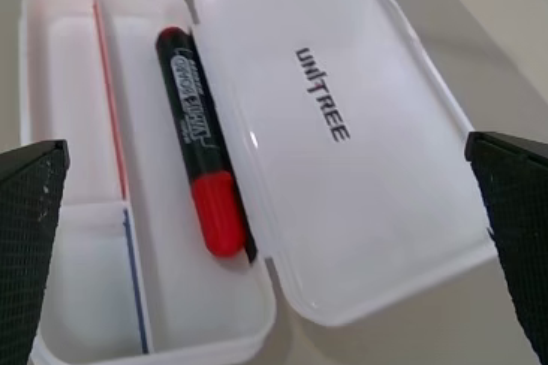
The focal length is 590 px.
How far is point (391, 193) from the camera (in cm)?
21.5
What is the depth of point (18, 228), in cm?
7.8
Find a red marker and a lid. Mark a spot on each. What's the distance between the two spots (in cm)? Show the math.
Red marker: at (192, 106), depth ≈ 26.5 cm
Lid: at (345, 126), depth ≈ 24.0 cm
Gap across the image ≈ 6.4 cm
Depth gap = 26.5 - 24.0 = 2.5 cm
Distance = √(gap across the image² + depth gap²) = √(6.4² + 2.5²) = 6.9 cm
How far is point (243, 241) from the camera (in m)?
0.236
